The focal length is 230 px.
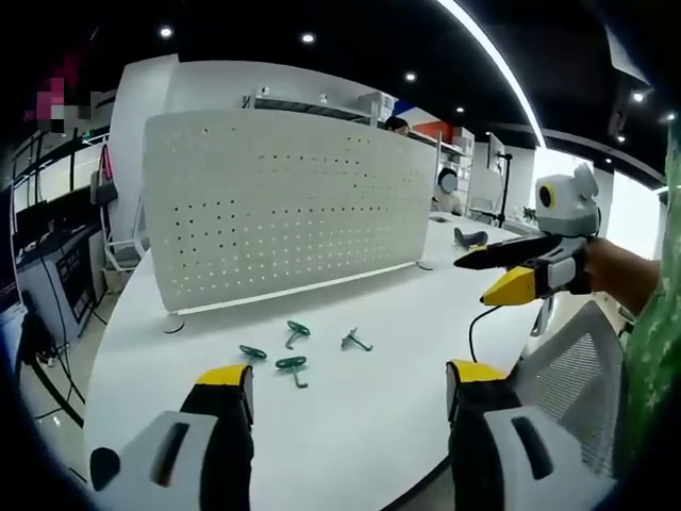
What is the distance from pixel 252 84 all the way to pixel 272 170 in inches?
108.35

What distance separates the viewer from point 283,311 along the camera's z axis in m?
0.415

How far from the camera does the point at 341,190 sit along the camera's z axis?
46.0 cm

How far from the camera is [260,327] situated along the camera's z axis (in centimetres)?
36.3

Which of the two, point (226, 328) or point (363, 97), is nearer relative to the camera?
point (226, 328)

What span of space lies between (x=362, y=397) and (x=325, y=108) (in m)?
2.694

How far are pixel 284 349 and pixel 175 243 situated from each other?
0.263m

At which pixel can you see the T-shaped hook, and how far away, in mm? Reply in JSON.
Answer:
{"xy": [293, 366], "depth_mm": 286}

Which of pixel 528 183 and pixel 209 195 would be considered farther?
pixel 528 183

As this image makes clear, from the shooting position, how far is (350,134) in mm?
420

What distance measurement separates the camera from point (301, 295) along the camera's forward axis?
1.569 feet

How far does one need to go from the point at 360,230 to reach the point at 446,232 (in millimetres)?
857

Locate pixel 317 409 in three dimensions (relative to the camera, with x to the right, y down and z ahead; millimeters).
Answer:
(-35, 180, 228)

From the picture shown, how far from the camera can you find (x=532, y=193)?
3722mm

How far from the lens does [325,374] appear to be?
28.5cm

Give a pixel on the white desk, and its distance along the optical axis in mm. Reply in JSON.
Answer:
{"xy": [351, 426], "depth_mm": 209}

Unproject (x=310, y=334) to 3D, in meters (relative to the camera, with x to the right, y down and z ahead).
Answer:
(-0.061, 0.124, 0.360)

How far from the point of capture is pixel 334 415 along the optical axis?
0.222 m
